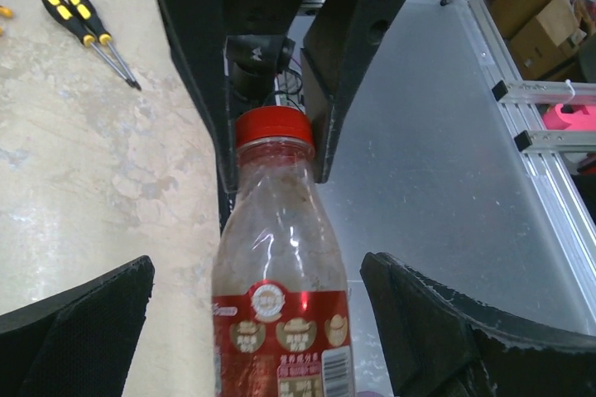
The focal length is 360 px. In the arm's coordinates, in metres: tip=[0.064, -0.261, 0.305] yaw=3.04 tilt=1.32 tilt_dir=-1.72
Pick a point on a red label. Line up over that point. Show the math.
Red label: pixel (282, 328)
Where the gripper would land: (265, 259)
Error right in the image ≈ 0.004 m
Error up in the image ≈ -0.030 m
Image right, in the arm's axes = (cos(yaw), sin(yaw)) = (cos(3.04), sin(3.04)) = (-0.995, 0.101)
Image up, in the arm's axes = (-sin(yaw), cos(yaw)) = (-0.101, -0.995)
Move = error right × image right + error up × image up = 0.004 × (-0.995, 0.101) + (-0.030) × (-0.101, -0.995) = (-0.001, 0.030) m
Goal = tip + move = (0.064, -0.261) + (-0.001, 0.030) = (0.063, -0.231) m
Length of the move = √((-0.001)² + 0.030²) = 0.030 m
Lined up to begin with (within 0.02 m)? 0.030 ≥ 0.02, so no
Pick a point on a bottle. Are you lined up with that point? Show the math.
Bottle: pixel (280, 277)
Where the gripper would land: (265, 259)
Error right in the image ≈ 0.003 m
Error up in the image ≈ -0.013 m
Image right, in the arm's axes = (cos(yaw), sin(yaw)) = (cos(3.04), sin(3.04)) = (-0.995, 0.101)
Image up, in the arm's axes = (-sin(yaw), cos(yaw)) = (-0.101, -0.995)
Move = error right × image right + error up × image up = 0.003 × (-0.995, 0.101) + (-0.013) × (-0.101, -0.995) = (-0.002, 0.013) m
Goal = tip + move = (0.064, -0.261) + (-0.002, 0.013) = (0.062, -0.248) m
Length of the move = √((-0.002)² + 0.013²) = 0.013 m
Lined up (within 0.02 m)? 0.013 < 0.02, so yes
